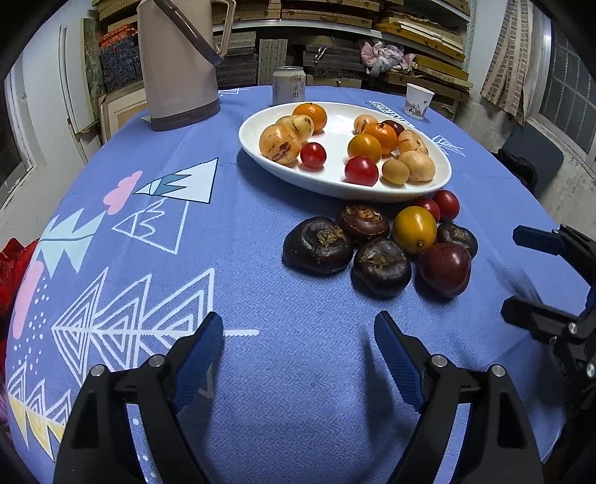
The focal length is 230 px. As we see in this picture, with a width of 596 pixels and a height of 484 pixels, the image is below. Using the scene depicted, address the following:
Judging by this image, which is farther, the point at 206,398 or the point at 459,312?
the point at 459,312

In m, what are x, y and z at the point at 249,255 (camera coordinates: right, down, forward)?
(-0.036, 0.002, 0.166)

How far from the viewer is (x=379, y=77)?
1.039 metres

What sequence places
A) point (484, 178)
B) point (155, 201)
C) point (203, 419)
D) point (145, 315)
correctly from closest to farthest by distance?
1. point (203, 419)
2. point (145, 315)
3. point (155, 201)
4. point (484, 178)

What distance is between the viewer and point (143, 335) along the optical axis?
0.119 metres

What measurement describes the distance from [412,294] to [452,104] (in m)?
1.842

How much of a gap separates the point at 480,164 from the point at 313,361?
1.530 feet

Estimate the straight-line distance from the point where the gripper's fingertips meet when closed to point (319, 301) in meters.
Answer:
0.021

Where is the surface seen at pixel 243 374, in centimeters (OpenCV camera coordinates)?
(-3.1, 6.8, 11.3)

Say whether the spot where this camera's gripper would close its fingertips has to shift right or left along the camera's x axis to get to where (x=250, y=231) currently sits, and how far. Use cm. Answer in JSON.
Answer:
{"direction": "left", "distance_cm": 3.8}

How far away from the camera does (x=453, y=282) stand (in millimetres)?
125

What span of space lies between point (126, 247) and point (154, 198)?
6.8 centimetres

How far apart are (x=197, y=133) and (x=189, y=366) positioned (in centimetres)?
36.7

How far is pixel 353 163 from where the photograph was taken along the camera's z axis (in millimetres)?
193

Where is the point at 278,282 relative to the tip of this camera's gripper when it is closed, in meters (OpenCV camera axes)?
(-0.014, -0.016, 0.022)

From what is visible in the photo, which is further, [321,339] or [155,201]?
[155,201]

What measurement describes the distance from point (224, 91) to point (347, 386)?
0.663 metres

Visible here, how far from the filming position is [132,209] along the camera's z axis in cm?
19.7

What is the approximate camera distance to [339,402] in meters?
0.105

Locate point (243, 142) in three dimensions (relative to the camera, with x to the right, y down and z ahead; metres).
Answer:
(-0.055, -0.110, 0.204)

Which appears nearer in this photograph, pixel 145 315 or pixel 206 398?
pixel 206 398

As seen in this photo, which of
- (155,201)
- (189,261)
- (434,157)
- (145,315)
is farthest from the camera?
(434,157)

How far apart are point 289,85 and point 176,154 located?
0.245 meters

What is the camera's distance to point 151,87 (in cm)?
27.6

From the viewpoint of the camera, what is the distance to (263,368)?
0.116m

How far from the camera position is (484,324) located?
0.433 ft

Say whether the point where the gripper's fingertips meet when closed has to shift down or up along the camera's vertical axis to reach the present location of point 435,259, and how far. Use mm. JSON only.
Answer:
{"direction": "up", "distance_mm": 31}
